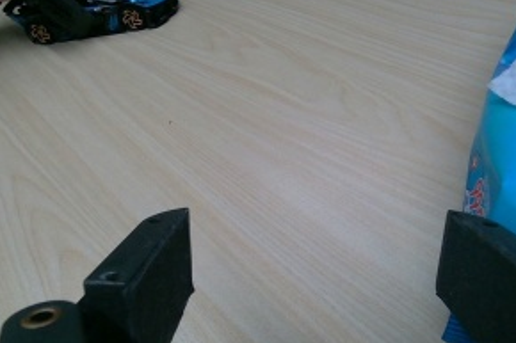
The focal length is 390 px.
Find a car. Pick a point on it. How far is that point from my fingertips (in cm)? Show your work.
Where the fingertips would meet: pixel (307, 227), depth ≈ 11.2 cm
Car: pixel (59, 15), depth ≈ 33.2 cm
Forward = object depth − fingertip depth = 33.2 − 11.2 = 22.0 cm
Right of the fingertips ≈ -19.7 cm
Down from the fingertips ≈ -17.1 cm
Distance = √(forward² + right² + down²) = √(22.0² + (-19.7)² + (-17.1)²) = 34.1 cm
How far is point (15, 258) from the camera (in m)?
0.194
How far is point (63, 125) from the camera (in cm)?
26.8
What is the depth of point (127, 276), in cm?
6.7
